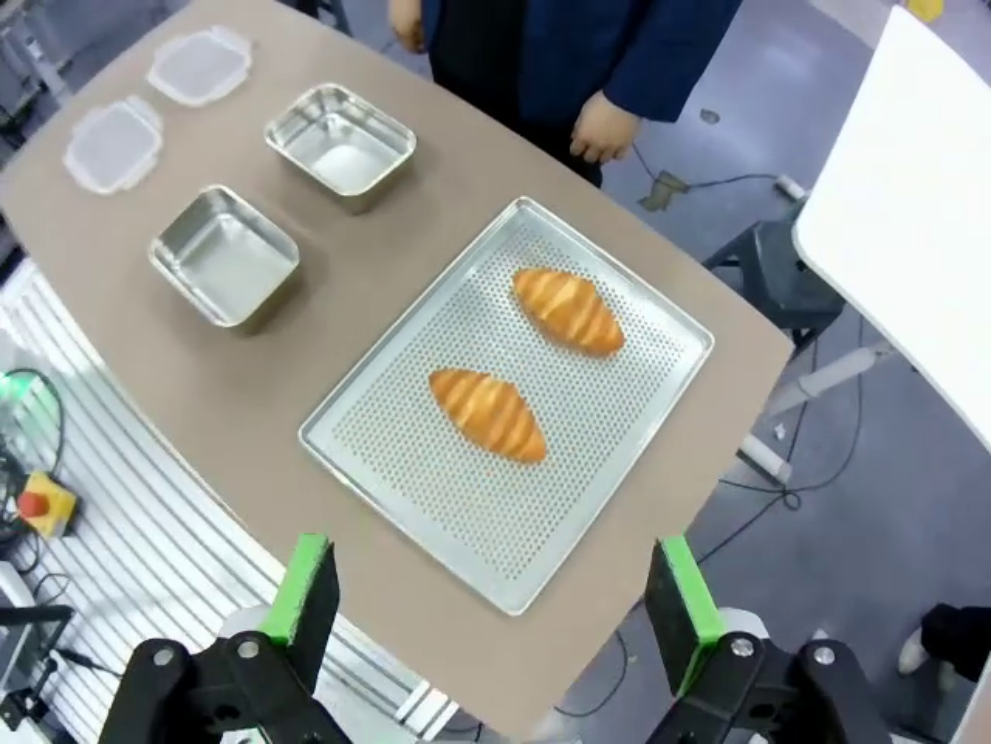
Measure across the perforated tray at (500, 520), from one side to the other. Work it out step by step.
True size ≈ 30.9 cm
Edges: (404, 313), (619, 482)
Size in the image = √((619 − 404)² + (482 − 313)²) = 273 px
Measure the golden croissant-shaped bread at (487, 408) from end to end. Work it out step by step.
True size ≈ 12.4 cm
Edges: (456, 369), (530, 460)
Size in the image = √((530 − 456)² + (460 − 369)²) = 117 px
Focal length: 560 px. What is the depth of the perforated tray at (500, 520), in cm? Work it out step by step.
Depth = focal length × true size / size in the image = 560 × 30.9 / 273 = 63.4 cm
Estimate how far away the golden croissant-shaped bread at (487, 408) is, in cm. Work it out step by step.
Depth = focal length × true size / size in the image = 560 × 12.4 / 117 = 59.4 cm
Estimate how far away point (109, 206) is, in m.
0.65
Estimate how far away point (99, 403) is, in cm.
70.8
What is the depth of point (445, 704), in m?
0.65
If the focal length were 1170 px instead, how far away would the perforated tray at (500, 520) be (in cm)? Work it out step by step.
Depth = focal length × true size / size in the image = 1170 × 30.9 / 273 = 132.4 cm
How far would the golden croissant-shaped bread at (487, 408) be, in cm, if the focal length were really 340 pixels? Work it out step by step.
Depth = focal length × true size / size in the image = 340 × 12.4 / 117 = 36.0 cm
